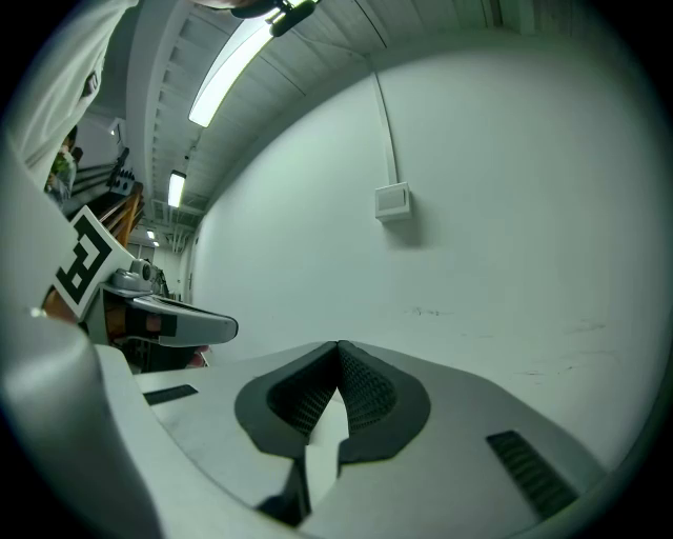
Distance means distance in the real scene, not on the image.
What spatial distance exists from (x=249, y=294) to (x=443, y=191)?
0.97 metres

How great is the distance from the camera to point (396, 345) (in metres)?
0.36

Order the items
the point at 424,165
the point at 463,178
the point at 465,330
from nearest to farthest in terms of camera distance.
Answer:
the point at 465,330
the point at 463,178
the point at 424,165

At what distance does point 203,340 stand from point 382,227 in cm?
43.2

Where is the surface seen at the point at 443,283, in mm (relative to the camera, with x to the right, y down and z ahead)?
(239, 41, 318)

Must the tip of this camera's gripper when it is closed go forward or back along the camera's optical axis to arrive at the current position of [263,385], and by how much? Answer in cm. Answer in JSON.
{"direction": "back", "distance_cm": 5.1}

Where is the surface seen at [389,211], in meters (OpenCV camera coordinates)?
(0.130, -0.134, 0.371)

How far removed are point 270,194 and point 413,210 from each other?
0.80m

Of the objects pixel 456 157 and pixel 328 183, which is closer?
pixel 456 157

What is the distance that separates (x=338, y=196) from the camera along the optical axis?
0.54 m

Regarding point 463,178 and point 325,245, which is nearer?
point 463,178

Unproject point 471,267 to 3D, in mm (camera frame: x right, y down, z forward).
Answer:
(293, 6, 286)

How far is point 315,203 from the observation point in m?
0.60

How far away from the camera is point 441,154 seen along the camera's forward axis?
341 millimetres

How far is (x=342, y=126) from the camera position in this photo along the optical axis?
23.06 inches

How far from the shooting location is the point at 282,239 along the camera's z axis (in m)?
0.69

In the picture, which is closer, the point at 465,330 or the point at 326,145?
the point at 465,330

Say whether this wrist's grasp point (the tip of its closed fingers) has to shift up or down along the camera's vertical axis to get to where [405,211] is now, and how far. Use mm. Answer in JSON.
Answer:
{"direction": "up", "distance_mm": 182}

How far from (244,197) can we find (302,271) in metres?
1.03

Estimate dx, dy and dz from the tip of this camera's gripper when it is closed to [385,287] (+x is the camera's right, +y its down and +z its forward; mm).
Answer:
(132, 5, 291)

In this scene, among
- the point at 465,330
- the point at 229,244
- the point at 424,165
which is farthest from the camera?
the point at 229,244

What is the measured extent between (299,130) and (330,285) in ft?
3.27

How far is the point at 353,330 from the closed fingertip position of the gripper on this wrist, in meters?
0.35

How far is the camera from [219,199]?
187.2 centimetres

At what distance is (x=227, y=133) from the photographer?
1.28 meters

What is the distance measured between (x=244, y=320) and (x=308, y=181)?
842 mm

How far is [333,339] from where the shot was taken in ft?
1.52
